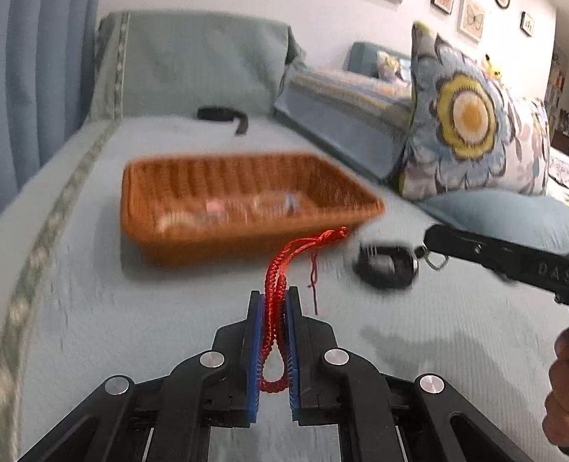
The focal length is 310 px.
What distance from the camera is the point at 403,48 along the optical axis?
1.462m

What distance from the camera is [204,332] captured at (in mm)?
234

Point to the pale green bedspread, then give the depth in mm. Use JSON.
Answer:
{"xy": [401, 367], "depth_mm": 228}

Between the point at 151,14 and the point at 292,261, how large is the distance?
3.782 feet

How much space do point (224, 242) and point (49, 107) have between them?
0.737 meters

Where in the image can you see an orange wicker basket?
(142,223)

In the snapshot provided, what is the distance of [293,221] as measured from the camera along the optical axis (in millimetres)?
288

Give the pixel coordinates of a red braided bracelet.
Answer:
(276, 317)

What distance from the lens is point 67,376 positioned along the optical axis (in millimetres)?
166

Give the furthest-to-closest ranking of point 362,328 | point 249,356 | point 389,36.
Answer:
point 389,36 → point 362,328 → point 249,356

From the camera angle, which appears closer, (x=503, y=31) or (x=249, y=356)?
(x=249, y=356)

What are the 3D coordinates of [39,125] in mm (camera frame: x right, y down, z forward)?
(-641, -274, 575)

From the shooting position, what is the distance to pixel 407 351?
244mm

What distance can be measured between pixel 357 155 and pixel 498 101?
1.258 feet

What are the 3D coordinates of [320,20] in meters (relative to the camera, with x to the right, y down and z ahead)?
(0.185, -1.034, 1.242)

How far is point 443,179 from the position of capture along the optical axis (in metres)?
0.558

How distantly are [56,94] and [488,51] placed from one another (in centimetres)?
262.7

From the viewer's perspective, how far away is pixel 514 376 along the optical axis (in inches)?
8.61

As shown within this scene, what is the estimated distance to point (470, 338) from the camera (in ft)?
0.865

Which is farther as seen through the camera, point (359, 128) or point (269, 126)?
point (269, 126)
